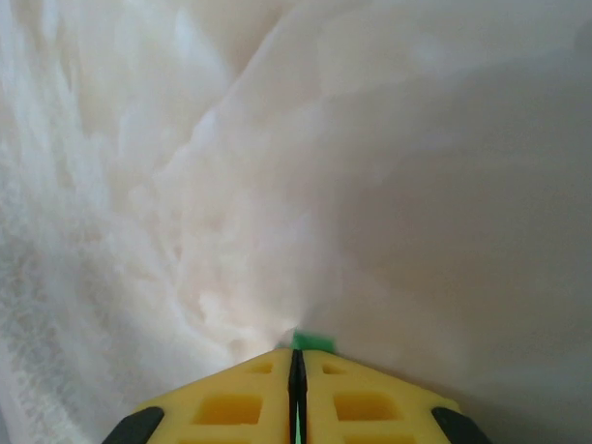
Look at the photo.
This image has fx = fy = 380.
Depth ordering question: pixel 495,344 in front of pixel 293,360 relative to the camera? Answer yes or no.
Yes.
Estimate how far from the lens pixel 252,7 is.
7.9 centimetres.
Is pixel 484,412 nearer to the camera than pixel 283,212, or the other way round?
Pixel 484,412.
i need the depth for pixel 14,343
35.7 centimetres.
How far are pixel 14,343 and pixel 252,7 from each other?
41.2 centimetres.
